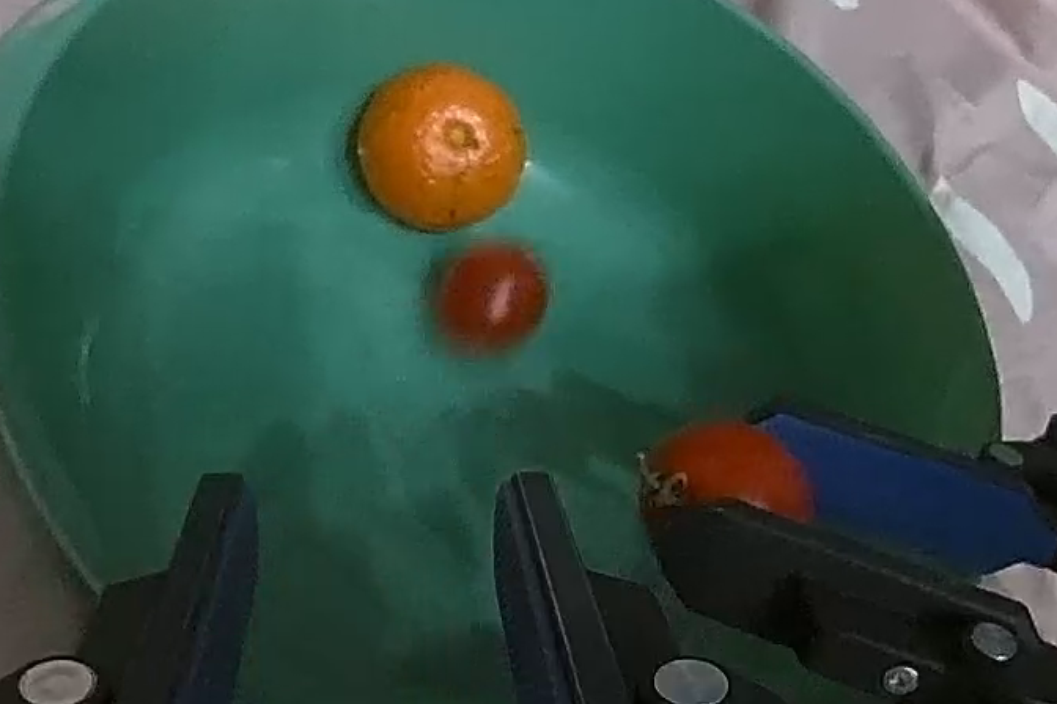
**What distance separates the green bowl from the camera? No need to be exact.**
Roughly 23cm.

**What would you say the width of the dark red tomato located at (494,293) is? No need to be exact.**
3cm, roughly.

